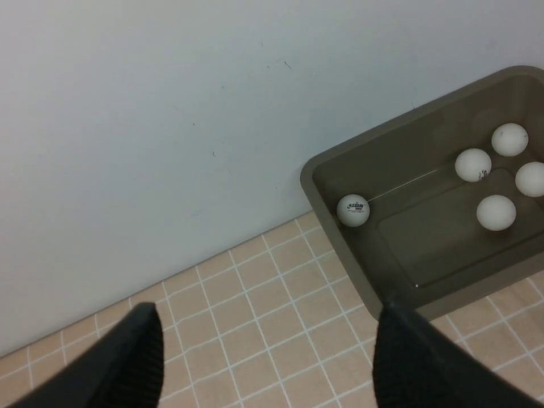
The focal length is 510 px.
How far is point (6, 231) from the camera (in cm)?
52.2
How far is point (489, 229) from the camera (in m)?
0.585
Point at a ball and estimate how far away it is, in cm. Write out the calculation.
Position in the image: (497, 208)
Opposite edges: (496, 195), (496, 230)
Span in pixels = 230 − 195 = 35 px
Real span ≈ 4.0 cm
Distance = focal length × real span / span in pixels = 510 × 4.0 / 35 = 58.3 cm
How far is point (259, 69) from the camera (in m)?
0.480
